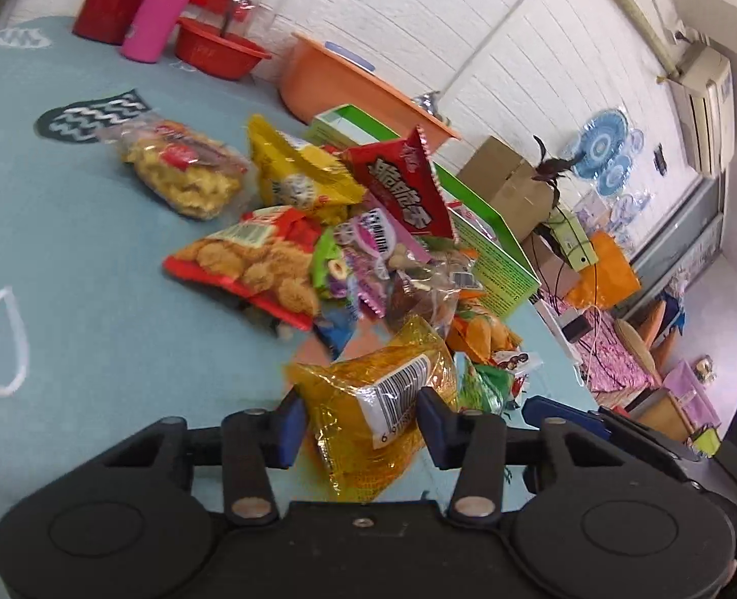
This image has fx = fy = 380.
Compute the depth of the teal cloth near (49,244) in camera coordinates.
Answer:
13.5 cm
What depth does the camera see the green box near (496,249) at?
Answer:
34.4 cm
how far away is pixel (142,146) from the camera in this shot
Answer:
19.1 cm
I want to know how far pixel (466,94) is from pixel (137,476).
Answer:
96.7 cm
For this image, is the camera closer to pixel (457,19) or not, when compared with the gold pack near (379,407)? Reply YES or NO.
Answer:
NO
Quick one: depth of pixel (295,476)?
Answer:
13.8 cm
